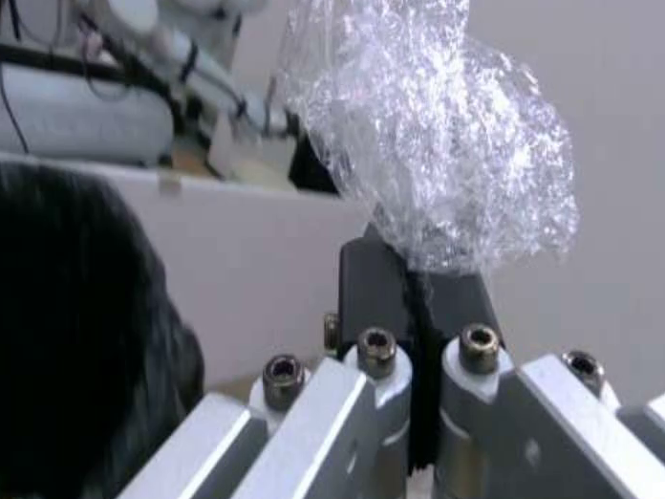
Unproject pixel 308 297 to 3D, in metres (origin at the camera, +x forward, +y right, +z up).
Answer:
(1.365, -0.070, -0.102)

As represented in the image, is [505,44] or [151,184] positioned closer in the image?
[151,184]

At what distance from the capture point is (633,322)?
45.71 inches

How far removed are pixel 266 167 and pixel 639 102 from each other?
1.200 m

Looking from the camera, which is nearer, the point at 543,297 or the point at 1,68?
the point at 1,68

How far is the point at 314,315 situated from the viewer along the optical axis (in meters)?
1.410

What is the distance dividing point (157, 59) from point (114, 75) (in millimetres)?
252

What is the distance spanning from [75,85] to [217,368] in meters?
0.598

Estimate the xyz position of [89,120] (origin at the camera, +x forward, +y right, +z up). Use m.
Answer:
(1.110, -0.566, 0.227)

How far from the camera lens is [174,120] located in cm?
142.2

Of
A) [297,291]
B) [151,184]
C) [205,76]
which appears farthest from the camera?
[297,291]

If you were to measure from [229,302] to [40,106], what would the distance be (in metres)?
0.515

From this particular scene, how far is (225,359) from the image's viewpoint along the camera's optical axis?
1205mm

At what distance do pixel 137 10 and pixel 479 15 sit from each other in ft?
3.253

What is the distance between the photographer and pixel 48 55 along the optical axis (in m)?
1.186

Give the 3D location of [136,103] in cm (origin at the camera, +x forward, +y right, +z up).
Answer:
(120.4, -49.8, 28.0)

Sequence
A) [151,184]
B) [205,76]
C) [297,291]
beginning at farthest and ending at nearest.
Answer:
[297,291], [205,76], [151,184]

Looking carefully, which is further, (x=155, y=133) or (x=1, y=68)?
(x=155, y=133)

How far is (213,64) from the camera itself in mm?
1103

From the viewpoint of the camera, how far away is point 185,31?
1.074 m

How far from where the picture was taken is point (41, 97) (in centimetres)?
103.2

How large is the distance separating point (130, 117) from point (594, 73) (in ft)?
3.994

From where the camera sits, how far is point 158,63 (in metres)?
1.038
